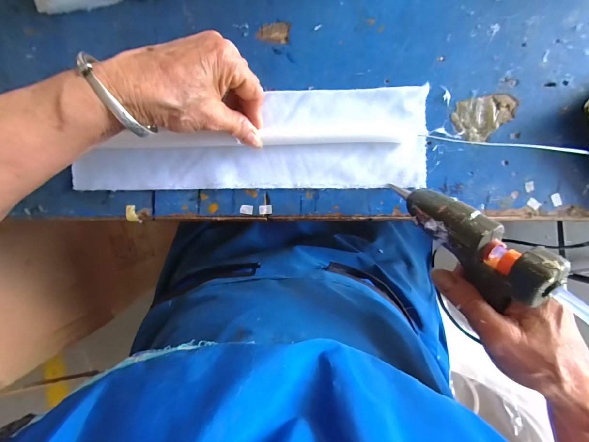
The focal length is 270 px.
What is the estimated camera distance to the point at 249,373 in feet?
0.45

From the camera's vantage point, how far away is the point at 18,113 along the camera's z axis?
0.488 ft

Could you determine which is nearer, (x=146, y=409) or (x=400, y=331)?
(x=146, y=409)

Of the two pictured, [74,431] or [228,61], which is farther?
[228,61]

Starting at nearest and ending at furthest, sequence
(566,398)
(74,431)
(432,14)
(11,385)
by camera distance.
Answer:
(74,431), (566,398), (432,14), (11,385)

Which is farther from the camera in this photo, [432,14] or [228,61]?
[432,14]

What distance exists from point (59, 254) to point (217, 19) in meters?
0.43

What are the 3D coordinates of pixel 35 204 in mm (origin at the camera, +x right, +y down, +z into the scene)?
(-254, -16, 268)

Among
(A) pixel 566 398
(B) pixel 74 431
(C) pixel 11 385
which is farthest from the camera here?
(C) pixel 11 385

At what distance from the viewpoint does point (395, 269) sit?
0.36 m

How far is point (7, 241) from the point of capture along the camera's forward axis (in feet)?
1.17

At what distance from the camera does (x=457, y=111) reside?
258 mm

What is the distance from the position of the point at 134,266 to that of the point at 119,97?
556 millimetres

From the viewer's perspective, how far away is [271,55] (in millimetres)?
260

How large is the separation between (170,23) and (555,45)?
14.20 inches

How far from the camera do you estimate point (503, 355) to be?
0.597 ft

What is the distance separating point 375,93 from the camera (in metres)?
0.26

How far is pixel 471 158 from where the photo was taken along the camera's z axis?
26.0cm

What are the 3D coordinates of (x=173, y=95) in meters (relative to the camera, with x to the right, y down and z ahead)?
(-0.078, -0.081, 0.176)

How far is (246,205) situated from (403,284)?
221mm

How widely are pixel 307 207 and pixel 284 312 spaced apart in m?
0.10

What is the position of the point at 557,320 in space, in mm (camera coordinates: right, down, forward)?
(169, 64, 176)

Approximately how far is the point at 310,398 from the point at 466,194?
0.23 m
